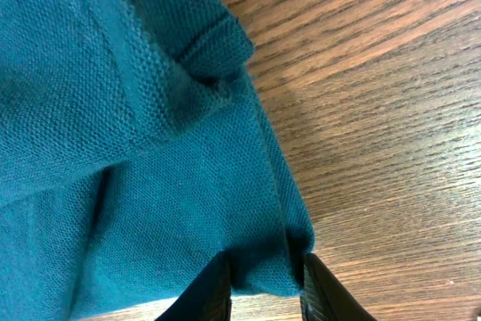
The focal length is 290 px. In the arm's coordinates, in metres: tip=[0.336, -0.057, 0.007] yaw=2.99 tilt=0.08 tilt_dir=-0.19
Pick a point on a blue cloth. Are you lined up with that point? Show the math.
Blue cloth: pixel (142, 183)
Where the gripper would land: (270, 260)
Gap right in the image ≈ -0.047 m
Gap up in the image ≈ 0.022 m
Image right, in the arm's axes = (cos(yaw), sin(yaw)) = (cos(2.99), sin(2.99)) = (-0.989, 0.151)
Image up, in the arm's axes = (-sin(yaw), cos(yaw)) = (-0.151, -0.989)
Move = gap right · image right + gap up · image up = -0.047 · (-0.989, 0.151) + 0.022 · (-0.151, -0.989) = (0.043, -0.029) m
New position = tip + move = (0.336, -0.057) + (0.043, -0.029) = (0.379, -0.086) m
Length of the move = √(0.043² + (-0.029)²) = 0.052 m
Lined up (within 0.02 m)? 0.052 ≥ 0.02, so no
